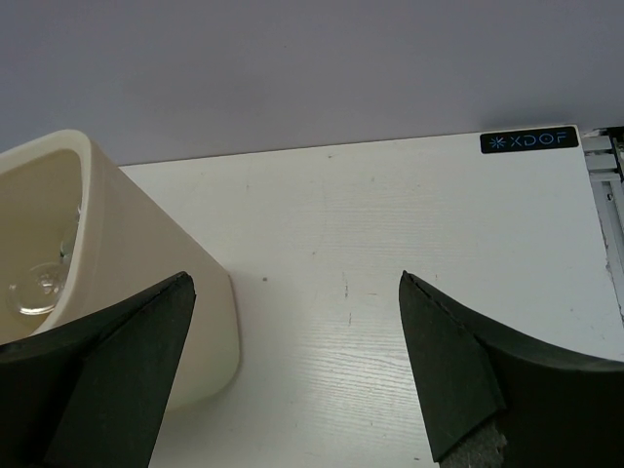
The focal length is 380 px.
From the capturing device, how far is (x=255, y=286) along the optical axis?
1.652 ft

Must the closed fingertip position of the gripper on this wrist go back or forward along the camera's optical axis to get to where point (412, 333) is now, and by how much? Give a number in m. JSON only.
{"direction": "back", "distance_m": 0.020}

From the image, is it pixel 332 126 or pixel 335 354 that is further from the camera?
pixel 332 126

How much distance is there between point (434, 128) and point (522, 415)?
50.3cm

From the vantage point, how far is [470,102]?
0.468 meters

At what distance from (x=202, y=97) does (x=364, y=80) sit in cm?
22.3

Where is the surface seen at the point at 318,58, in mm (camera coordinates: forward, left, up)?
(441, -7, 211)

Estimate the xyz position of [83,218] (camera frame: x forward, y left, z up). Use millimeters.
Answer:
(259, 157, 14)

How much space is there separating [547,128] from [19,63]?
0.707 meters

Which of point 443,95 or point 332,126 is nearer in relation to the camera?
point 443,95

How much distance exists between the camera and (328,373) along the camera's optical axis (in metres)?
0.424

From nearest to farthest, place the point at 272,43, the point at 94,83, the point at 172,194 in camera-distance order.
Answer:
the point at 272,43
the point at 94,83
the point at 172,194

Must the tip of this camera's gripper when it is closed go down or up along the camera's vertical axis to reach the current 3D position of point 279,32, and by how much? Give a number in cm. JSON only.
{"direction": "up", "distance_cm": 24.5}

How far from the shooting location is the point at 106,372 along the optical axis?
3.41 inches

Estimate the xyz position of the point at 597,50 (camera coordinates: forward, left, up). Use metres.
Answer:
(0.389, -0.293, 0.195)

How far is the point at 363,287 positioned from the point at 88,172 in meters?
0.309

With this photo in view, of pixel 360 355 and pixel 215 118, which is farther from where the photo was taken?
pixel 215 118

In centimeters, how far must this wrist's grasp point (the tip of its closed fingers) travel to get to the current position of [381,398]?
29.9

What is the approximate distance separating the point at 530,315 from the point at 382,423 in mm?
189

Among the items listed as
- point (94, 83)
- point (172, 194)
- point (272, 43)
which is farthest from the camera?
point (172, 194)

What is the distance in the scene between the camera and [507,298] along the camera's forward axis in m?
0.406

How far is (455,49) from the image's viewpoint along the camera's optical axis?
1.339ft

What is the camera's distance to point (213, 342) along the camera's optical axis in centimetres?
40.0

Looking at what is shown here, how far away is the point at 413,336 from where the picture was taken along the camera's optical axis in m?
0.128

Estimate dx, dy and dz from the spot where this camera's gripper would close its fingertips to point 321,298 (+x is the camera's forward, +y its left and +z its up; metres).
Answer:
(0.319, -0.017, -0.056)

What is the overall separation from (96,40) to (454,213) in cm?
48.9

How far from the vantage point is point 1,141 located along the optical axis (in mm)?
689
